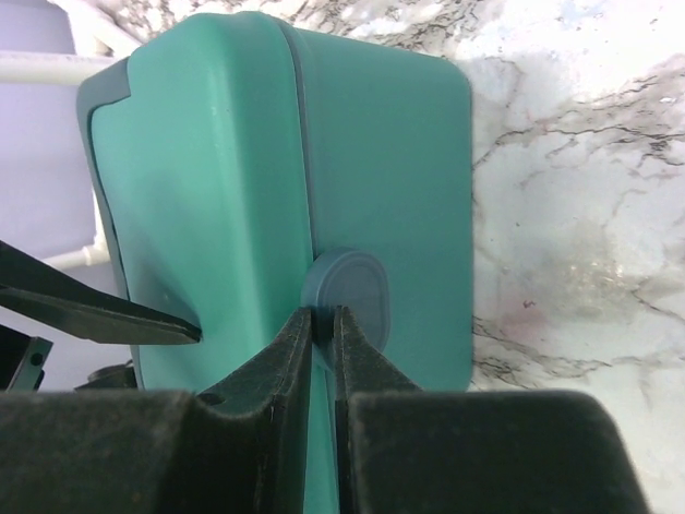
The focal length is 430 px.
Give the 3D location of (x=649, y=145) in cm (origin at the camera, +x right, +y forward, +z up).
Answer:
(13.2, 18.1, 4.8)

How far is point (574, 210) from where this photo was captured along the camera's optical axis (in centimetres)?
20.8

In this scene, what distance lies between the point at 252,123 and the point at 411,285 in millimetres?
108

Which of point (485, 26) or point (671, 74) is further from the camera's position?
point (485, 26)

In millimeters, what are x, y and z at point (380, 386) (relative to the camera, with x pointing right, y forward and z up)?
(7, 79, -24)

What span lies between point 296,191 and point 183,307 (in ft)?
0.255

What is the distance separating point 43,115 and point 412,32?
2.226 feet

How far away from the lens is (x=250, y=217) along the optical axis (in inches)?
5.23

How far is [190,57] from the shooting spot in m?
0.129

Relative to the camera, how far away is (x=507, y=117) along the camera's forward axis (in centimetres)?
22.0

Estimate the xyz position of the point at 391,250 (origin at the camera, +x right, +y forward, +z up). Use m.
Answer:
(0.021, 0.185, 0.003)

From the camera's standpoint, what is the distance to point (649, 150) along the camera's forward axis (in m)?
0.182

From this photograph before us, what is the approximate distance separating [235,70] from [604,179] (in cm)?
17.0

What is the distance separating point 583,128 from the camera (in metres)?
0.197

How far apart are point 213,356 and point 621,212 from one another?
0.627ft

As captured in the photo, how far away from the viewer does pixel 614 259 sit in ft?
0.657

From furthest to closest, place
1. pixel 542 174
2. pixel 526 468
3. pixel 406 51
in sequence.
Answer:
pixel 542 174 → pixel 406 51 → pixel 526 468

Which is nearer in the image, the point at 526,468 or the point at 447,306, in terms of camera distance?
the point at 526,468

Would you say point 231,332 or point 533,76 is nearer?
point 231,332

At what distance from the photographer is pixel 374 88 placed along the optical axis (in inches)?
6.50

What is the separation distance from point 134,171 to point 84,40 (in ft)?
1.949

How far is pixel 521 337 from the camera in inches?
9.55

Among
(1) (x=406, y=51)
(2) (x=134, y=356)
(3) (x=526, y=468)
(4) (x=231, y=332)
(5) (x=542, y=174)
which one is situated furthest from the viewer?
(2) (x=134, y=356)
